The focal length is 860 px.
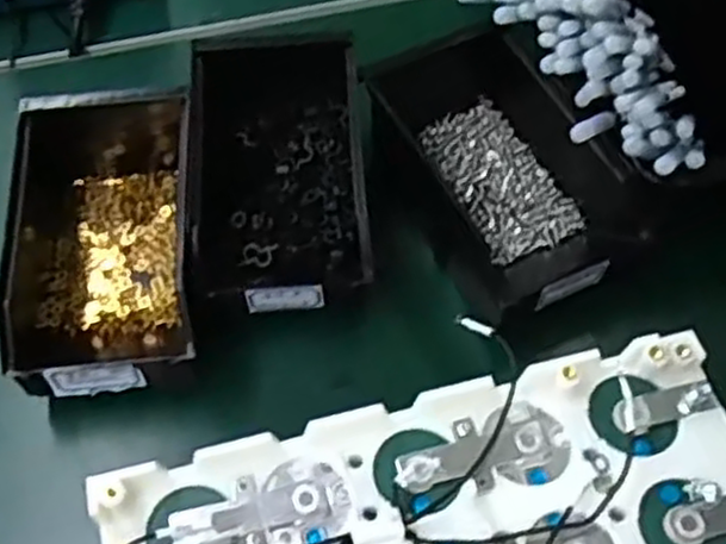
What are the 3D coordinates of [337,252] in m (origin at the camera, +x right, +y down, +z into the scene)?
(-0.015, -0.011, 0.509)

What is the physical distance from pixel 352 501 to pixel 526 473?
64 mm

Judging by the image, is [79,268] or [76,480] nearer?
[76,480]

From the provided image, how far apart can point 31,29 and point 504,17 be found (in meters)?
0.376

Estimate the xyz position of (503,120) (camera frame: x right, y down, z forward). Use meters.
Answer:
(0.094, -0.102, 0.578)

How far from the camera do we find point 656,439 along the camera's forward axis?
326mm

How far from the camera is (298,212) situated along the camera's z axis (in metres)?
0.537

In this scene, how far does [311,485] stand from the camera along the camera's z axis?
0.316 meters

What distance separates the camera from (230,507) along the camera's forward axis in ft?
1.019

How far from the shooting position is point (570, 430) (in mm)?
327

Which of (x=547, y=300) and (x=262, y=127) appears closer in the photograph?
(x=547, y=300)

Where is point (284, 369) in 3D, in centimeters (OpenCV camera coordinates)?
(-4.5, 5.6, 49.2)

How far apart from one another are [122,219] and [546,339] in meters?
0.274

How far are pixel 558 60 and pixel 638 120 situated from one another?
57 mm

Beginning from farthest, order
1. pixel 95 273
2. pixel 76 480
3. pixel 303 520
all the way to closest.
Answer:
pixel 95 273, pixel 76 480, pixel 303 520

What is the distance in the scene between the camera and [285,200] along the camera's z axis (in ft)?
1.788

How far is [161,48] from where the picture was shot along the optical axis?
2.049 ft

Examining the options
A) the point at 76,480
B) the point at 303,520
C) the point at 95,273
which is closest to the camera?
the point at 303,520

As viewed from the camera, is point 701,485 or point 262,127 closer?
point 701,485

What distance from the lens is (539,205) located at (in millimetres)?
544

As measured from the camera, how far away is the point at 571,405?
1.083ft

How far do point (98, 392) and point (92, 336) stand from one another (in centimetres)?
5.1

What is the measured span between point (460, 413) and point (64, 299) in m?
0.293
